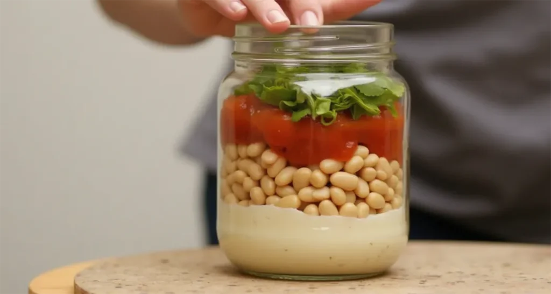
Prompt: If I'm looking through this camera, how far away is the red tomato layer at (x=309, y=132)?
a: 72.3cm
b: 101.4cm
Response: a: 72.3cm

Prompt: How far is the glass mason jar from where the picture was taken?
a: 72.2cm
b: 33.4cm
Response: a: 72.2cm

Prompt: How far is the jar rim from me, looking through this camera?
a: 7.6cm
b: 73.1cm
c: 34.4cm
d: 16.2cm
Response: b: 73.1cm

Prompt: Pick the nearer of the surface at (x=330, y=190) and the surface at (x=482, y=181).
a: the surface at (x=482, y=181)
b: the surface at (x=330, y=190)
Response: b: the surface at (x=330, y=190)

